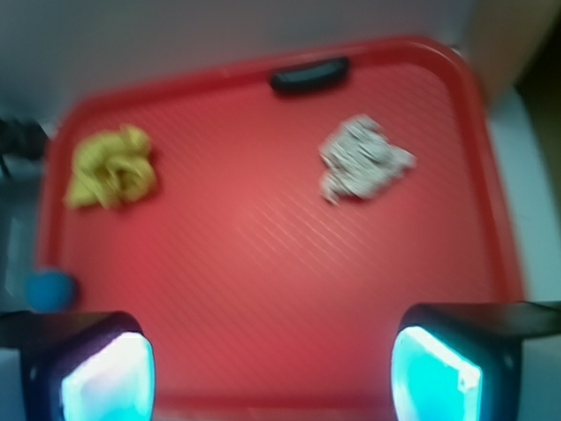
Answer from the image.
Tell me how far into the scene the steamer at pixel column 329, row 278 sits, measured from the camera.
Not found
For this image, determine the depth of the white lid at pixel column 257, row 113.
No white lid in this image
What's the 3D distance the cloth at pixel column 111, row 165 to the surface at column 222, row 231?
12.8 centimeters
